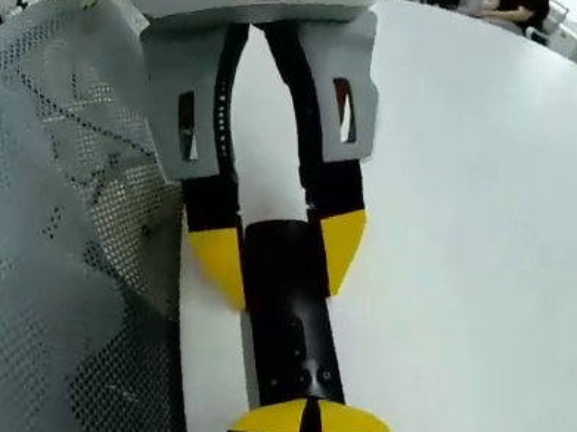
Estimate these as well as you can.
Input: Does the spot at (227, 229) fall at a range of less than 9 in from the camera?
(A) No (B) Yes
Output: B
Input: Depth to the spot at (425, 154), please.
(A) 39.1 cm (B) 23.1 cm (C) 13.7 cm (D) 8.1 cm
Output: B
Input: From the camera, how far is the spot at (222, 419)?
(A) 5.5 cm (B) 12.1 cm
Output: B
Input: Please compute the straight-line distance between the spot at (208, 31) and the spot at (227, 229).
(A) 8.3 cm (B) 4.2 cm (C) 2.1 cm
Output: A
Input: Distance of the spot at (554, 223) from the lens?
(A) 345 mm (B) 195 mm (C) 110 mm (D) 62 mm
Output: B
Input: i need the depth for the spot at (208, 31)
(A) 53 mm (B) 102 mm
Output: B
